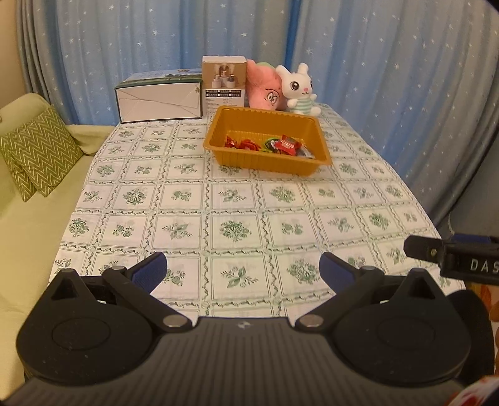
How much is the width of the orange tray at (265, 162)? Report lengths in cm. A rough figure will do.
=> 27 centimeters
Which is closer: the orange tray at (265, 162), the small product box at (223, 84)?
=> the orange tray
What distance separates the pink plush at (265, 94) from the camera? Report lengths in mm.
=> 674 millimeters
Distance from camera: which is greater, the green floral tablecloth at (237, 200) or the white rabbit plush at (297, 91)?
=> the white rabbit plush
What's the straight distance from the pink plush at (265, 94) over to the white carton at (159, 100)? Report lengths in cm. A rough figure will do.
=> 33 centimeters
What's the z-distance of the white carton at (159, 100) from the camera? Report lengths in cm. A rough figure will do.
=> 62 centimeters
